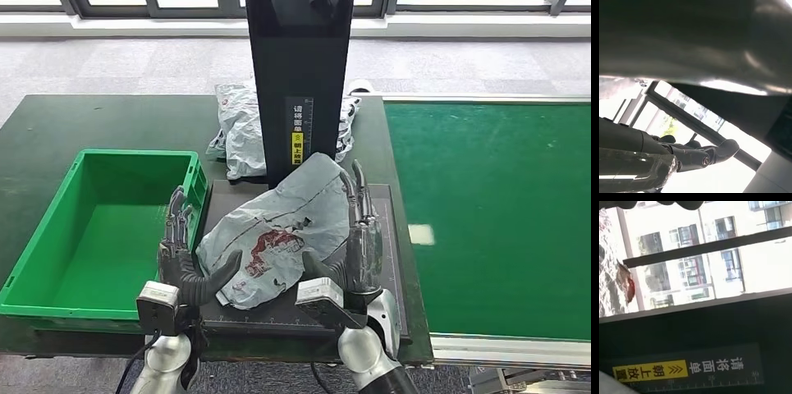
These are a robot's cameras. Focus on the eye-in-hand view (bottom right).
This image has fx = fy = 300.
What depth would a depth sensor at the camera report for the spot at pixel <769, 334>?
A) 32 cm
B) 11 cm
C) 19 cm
A
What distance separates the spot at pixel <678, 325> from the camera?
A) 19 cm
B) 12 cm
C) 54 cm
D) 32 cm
D
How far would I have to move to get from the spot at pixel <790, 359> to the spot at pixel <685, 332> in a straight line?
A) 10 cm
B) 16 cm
A
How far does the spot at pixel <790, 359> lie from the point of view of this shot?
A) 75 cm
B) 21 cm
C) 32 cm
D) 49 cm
C
